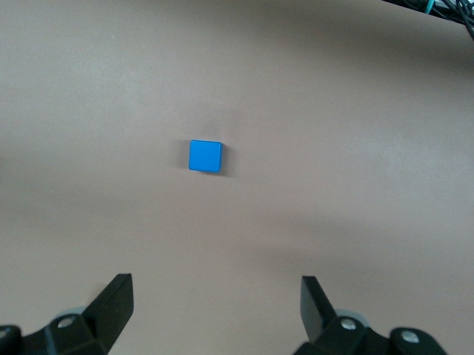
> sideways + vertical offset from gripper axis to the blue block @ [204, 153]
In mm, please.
left: 41 millimetres, up: 65 millimetres
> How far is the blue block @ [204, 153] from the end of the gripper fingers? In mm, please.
around 320 millimetres
